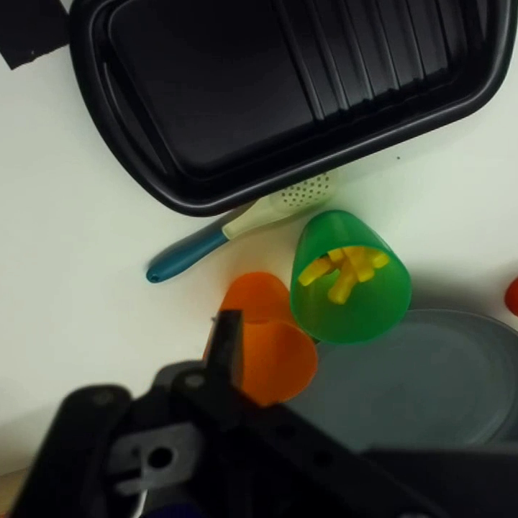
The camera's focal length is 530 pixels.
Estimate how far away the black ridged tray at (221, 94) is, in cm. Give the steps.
Actual size ~ 24.0 cm
Edge pixels: (87, 110), (478, 110)
Size in the image = 478 - 87 = 391 px
Depth = focal length * actual size / size in the image = 530 * 24.0 / 391 = 32.5 cm
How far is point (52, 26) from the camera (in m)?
0.321
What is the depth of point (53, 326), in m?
0.432
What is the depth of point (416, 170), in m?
0.381
